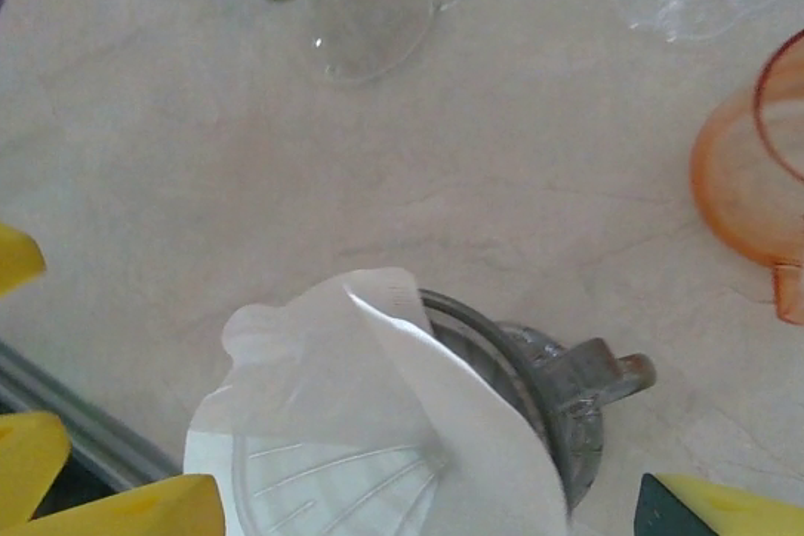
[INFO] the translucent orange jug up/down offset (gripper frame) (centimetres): up by 0.1
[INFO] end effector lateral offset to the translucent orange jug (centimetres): right by 19.1
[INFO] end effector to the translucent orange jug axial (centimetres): 22.8
